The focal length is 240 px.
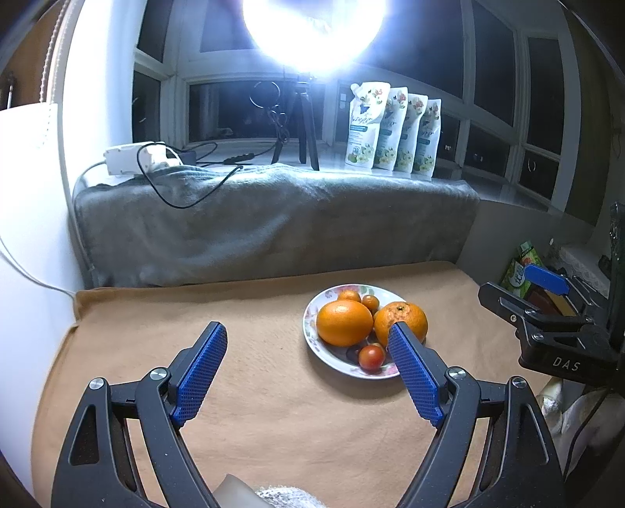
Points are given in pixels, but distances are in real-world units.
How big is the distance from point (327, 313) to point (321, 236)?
14.1 centimetres

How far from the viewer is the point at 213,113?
0.884 meters

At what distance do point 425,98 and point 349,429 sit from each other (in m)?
0.685

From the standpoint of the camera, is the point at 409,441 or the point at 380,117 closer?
the point at 409,441

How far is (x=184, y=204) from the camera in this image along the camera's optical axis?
1.027 ft

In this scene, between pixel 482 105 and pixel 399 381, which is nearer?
pixel 399 381

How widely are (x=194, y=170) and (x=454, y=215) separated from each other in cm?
50.8

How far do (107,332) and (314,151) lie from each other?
19.43 inches

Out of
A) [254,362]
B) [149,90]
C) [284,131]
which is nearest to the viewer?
[254,362]

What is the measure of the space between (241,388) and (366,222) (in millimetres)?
326

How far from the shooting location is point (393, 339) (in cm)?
10.8

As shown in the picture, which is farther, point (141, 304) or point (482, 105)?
point (482, 105)

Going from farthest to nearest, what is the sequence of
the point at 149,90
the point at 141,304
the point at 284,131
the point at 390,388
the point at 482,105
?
the point at 482,105 > the point at 149,90 > the point at 284,131 > the point at 141,304 > the point at 390,388

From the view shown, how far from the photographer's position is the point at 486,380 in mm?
249

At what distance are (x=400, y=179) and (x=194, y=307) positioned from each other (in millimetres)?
431

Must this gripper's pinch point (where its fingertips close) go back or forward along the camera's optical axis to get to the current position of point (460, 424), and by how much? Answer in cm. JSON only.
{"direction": "back", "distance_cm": 8.3}

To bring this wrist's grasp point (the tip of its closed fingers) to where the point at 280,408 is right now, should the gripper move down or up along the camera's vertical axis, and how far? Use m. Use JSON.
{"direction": "down", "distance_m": 0.136}

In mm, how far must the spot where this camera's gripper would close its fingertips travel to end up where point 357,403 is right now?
186

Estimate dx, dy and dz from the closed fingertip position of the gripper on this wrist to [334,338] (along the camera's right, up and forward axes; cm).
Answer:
(3.3, -6.3, 15.8)

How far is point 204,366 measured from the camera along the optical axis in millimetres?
86

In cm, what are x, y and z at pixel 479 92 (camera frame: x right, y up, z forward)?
(110.1, 107.6, 95.6)

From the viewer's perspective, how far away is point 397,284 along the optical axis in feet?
1.443

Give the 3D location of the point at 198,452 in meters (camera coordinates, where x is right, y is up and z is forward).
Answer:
(-0.115, -0.202, 0.171)

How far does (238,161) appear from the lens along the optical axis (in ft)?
1.536

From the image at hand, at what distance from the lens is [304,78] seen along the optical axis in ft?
1.215

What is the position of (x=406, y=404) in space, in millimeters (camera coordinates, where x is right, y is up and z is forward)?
(121, -177, 237)

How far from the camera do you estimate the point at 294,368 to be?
0.286 meters
